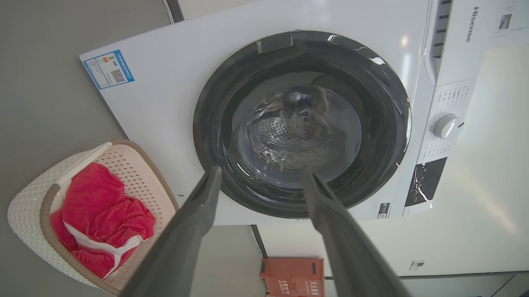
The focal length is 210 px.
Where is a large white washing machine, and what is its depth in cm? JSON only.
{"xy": [272, 87], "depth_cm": 46.9}
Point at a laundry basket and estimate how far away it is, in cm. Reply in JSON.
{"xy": [118, 154], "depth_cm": 46.1}
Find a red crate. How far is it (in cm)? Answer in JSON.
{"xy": [292, 275], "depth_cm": 206.9}
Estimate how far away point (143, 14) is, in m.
0.747
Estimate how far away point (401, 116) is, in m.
0.465
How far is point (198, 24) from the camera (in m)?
0.418
